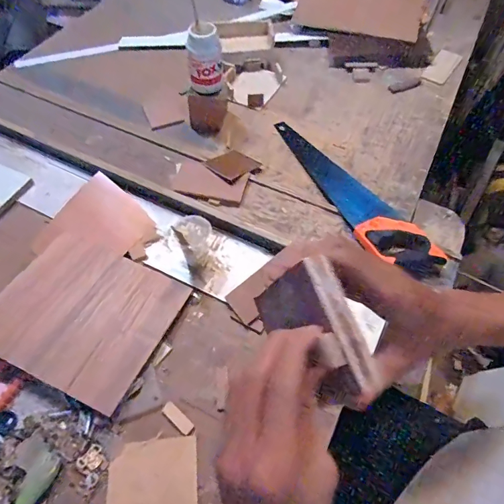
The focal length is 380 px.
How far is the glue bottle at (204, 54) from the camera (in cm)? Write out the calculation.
Edges: (201, 22), (209, 95)
Real span: about 17.0 cm
Span in the image = sqrt((209 - 201)^2 + (95 - 22)^2) = 73 px
Depth = focal length * real span / span in the image = 380 * 17.0 / 73 = 88.5 cm
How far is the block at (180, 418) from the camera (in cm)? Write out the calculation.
Edges: (164, 404), (191, 433)
Real span: about 6.1 cm
Span in the image = sqrt((191 - 164)^2 + (433 - 404)^2) = 40 px
Depth = focal length * real span / span in the image = 380 * 6.1 / 40 = 58.0 cm
